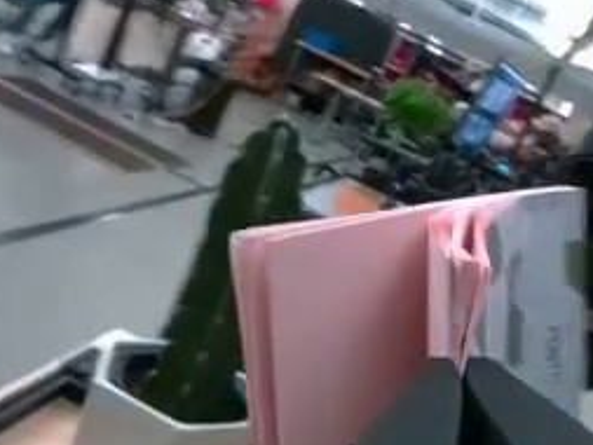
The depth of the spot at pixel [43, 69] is 5978 millimeters.
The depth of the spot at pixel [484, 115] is 3143 millimeters.
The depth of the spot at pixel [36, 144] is 4580 millimeters.
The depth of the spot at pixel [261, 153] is 577 millimeters.
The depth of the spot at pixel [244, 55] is 5783 millimeters.
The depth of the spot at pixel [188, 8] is 5812 millimeters.
